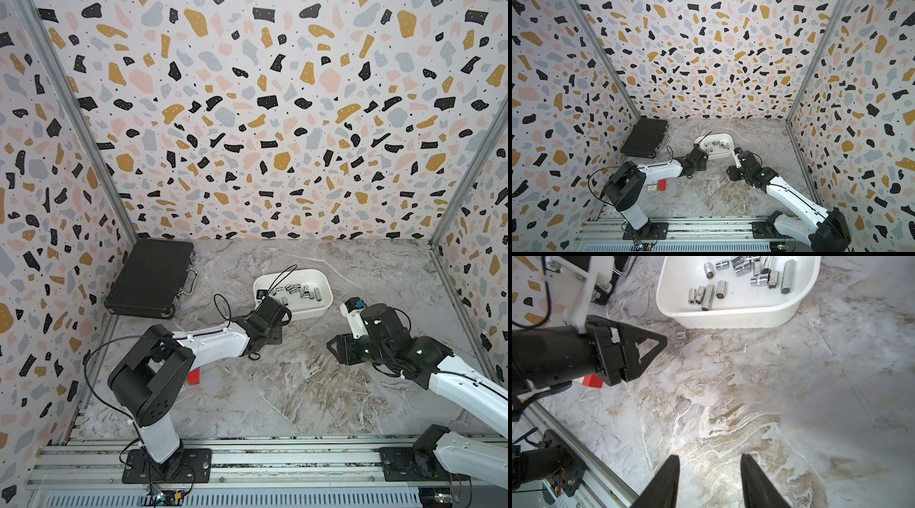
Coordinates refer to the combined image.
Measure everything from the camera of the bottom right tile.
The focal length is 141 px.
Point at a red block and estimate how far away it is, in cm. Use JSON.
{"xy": [593, 382], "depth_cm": 35.1}
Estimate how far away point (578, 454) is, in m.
0.35
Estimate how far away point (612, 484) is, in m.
0.30
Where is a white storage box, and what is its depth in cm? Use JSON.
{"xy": [730, 319], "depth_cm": 21.7}
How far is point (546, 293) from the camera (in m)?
0.14
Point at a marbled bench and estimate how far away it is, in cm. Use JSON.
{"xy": [730, 391], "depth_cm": 24.4}
